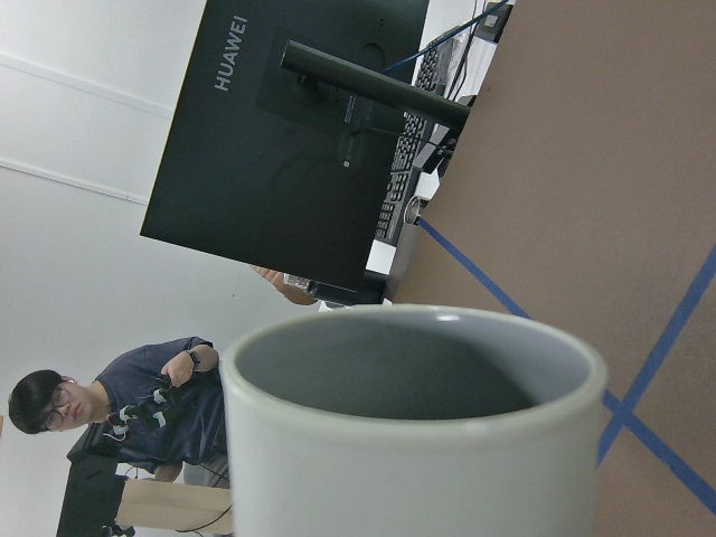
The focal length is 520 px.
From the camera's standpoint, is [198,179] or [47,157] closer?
[198,179]

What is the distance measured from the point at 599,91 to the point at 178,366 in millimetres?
1651

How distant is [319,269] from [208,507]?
1.179 meters

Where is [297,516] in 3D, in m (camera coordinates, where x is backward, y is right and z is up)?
(-0.094, -0.011, -0.046)

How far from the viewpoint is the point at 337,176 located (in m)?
0.756

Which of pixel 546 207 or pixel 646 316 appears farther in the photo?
pixel 546 207

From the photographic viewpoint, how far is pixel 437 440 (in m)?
0.085

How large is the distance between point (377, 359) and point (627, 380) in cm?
25.2

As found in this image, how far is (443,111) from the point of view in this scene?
2.332 feet

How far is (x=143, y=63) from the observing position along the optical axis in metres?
2.264

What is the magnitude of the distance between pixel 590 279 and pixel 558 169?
11.6cm

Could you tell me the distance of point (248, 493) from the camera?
10.2cm

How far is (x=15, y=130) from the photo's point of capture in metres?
2.242

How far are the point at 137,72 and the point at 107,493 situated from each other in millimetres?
1721

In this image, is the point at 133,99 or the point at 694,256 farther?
the point at 133,99

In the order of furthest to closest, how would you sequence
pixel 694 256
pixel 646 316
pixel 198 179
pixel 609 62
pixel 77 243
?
pixel 77 243 → pixel 198 179 → pixel 609 62 → pixel 646 316 → pixel 694 256

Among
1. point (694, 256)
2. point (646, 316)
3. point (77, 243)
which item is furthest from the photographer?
point (77, 243)

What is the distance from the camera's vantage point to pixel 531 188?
1.595 feet

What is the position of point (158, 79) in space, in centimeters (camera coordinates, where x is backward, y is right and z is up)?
(-229.8, -89.3, 83.1)

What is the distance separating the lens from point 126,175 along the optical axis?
2402 mm

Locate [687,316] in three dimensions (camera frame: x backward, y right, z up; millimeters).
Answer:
(-309, 196, -29)

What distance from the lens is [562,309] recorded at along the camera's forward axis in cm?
41.0
